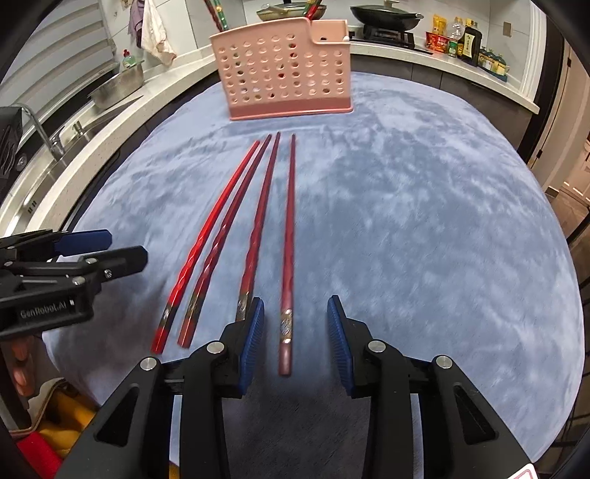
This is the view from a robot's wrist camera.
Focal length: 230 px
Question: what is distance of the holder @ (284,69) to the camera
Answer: roughly 23.2 cm

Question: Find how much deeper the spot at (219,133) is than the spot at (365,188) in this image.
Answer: roughly 9.1 cm

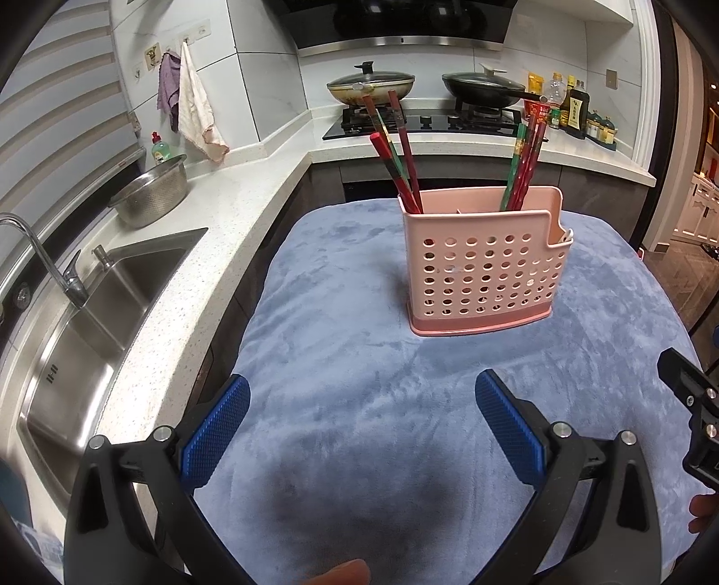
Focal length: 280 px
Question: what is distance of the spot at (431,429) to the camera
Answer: roughly 23.0 cm

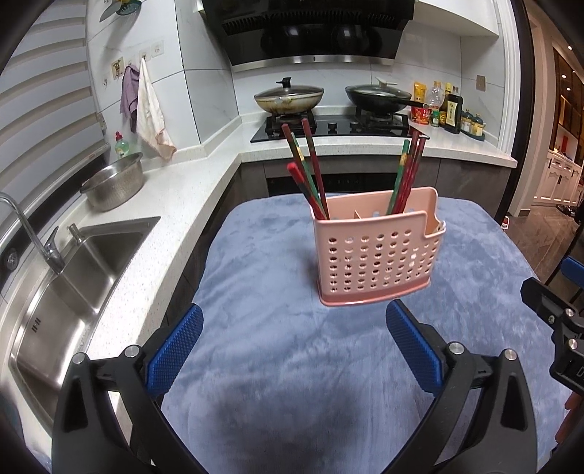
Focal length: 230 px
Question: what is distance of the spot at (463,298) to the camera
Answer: roughly 27.8 cm

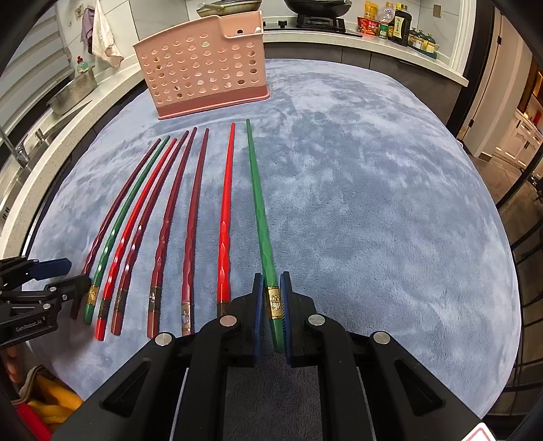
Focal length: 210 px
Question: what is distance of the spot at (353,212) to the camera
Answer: roughly 15.7 cm

